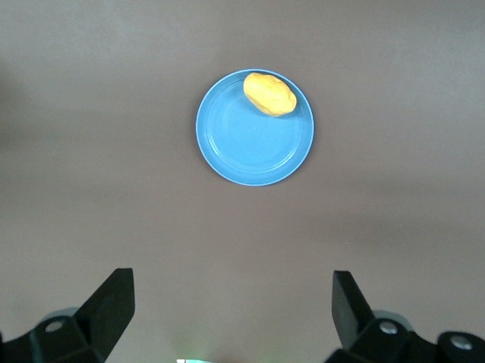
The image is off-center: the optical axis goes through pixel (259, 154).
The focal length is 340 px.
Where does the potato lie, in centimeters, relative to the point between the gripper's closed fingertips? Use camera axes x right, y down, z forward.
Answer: (2.9, -15.8, 37.1)
